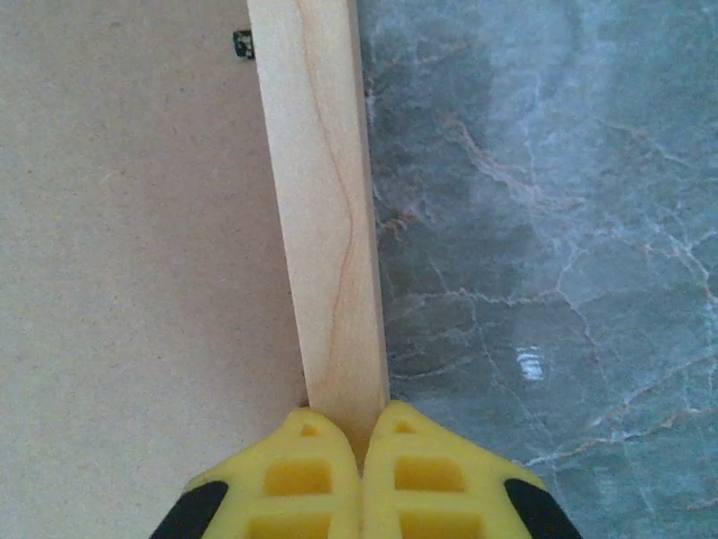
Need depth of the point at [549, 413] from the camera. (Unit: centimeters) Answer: Depth: 10.0cm.
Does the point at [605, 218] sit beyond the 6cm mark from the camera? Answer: yes
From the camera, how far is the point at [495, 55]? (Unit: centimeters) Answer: The depth is 7.7cm.
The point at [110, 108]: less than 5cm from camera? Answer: no
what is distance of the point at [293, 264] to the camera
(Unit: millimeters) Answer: Roughly 81mm from the viewpoint.
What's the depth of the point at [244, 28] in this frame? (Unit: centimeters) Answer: About 7.9cm.
